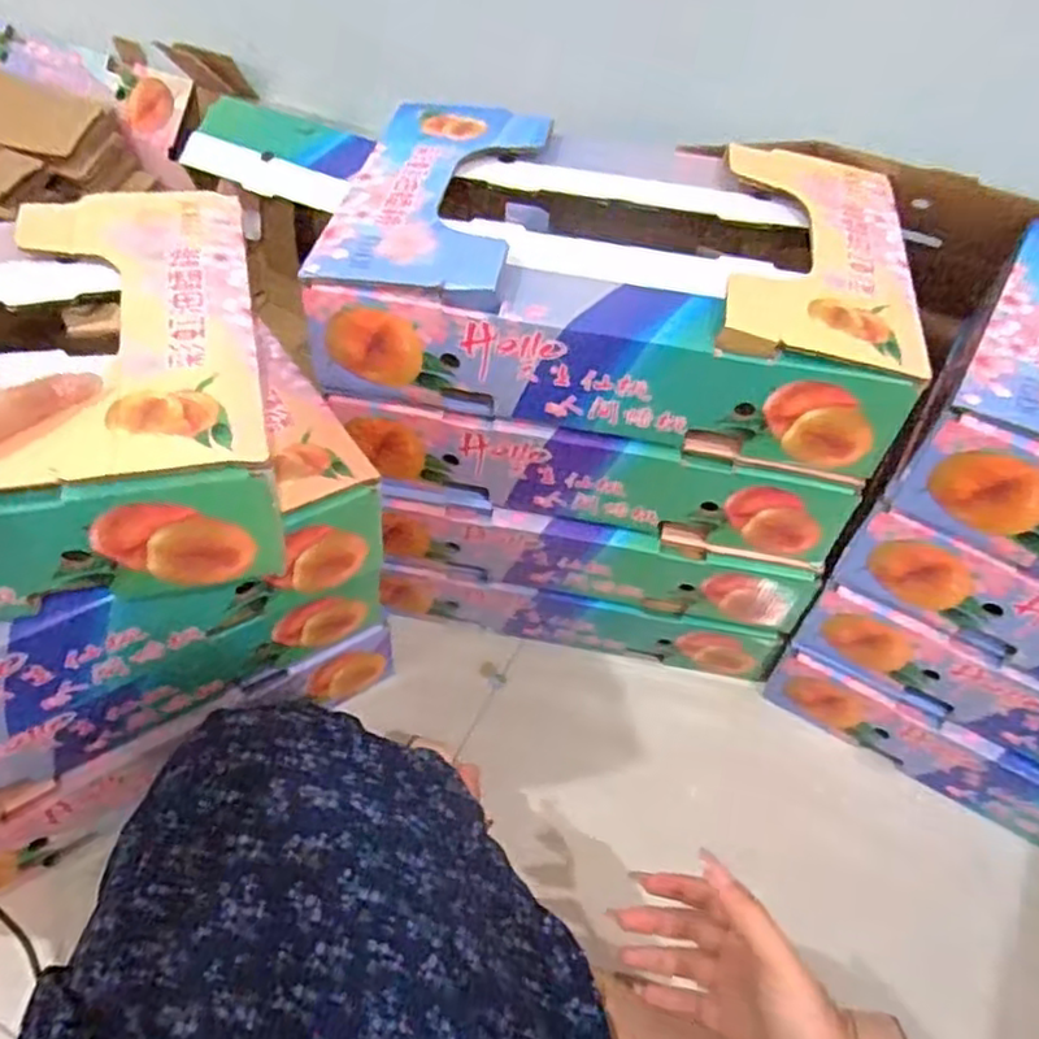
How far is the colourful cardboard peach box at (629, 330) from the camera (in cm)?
60.9
